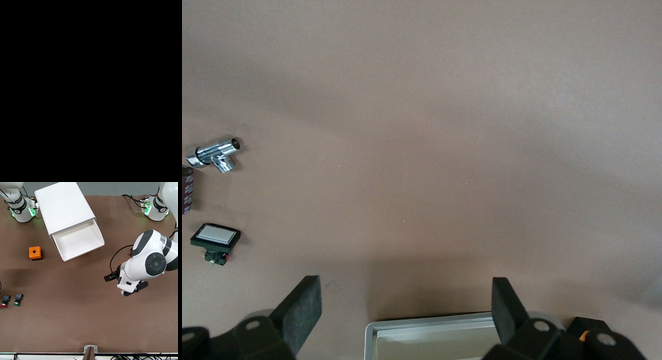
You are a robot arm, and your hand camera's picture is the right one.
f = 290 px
<question>What left-right shift would put the TCP in line with the white square switch at x=216, y=237?</question>
<answer>left: 27.9 cm</answer>
